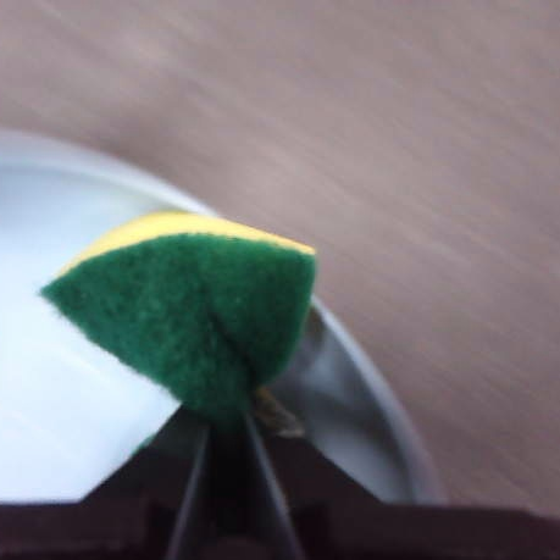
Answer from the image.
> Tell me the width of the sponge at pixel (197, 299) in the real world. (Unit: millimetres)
44 mm
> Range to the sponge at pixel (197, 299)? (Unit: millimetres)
102 mm
